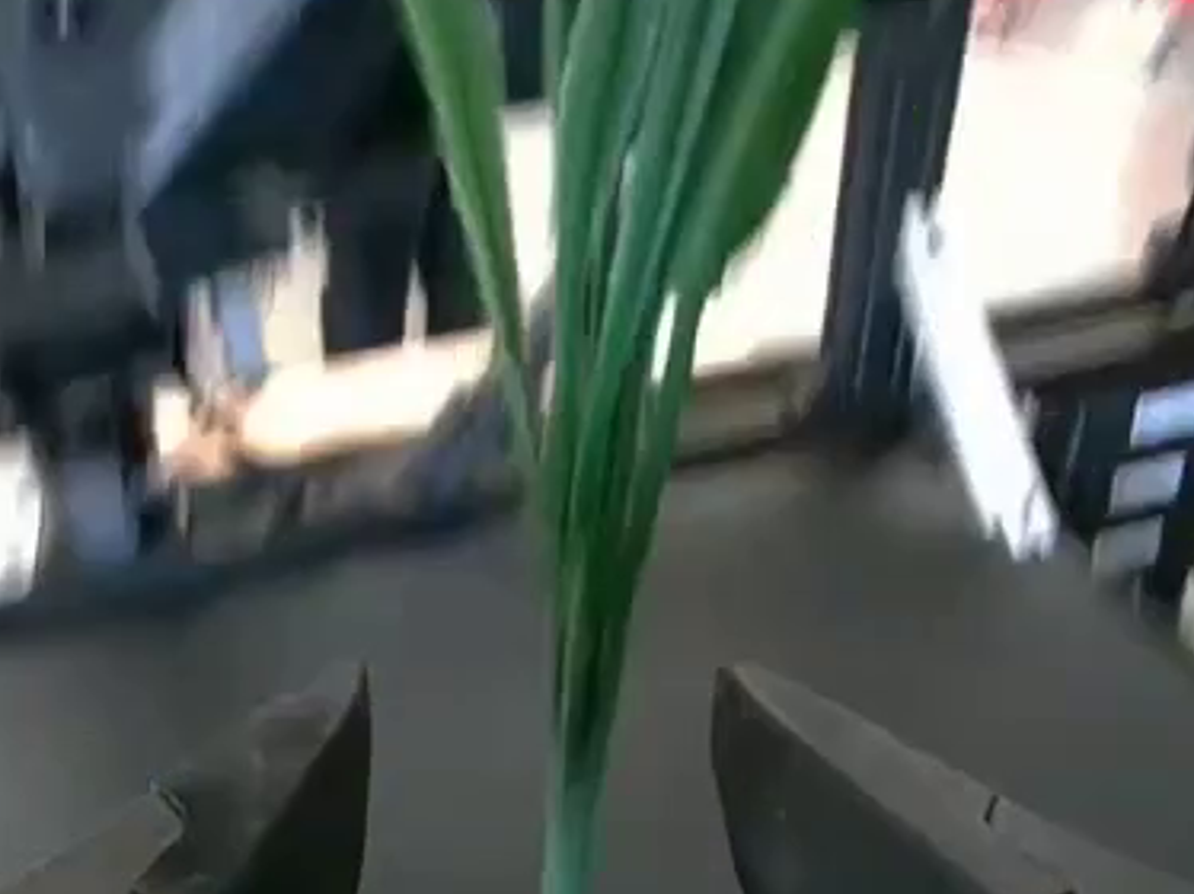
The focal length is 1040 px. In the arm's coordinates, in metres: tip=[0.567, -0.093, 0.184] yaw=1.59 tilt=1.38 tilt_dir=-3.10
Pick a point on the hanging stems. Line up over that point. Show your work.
Hanging stems: at (608, 432)
Spot straight below the gripper: (555, 716)
Offset right in the image: about 0.007 m
Offset up in the image: about -0.002 m
Image right, in the arm's axes = (cos(yaw), sin(yaw)) = (cos(1.59), sin(1.59)) = (-0.019, 1.000)
Image up, in the arm's axes = (-sin(yaw), cos(yaw)) = (-1.000, -0.019)
Move = offset right * image right + offset up * image up = 0.007 * (-0.019, 1.000) + (-0.002) * (-1.000, -0.019) = (0.002, 0.007) m
New position = tip + move = (0.567, -0.093) + (0.002, 0.007) = (0.569, -0.086) m
Distance to move = sqrt(0.002^2 + 0.007^2) = 0.007 m
Already lined up (within 0.02 m)? 0.007 < 0.02, so yes
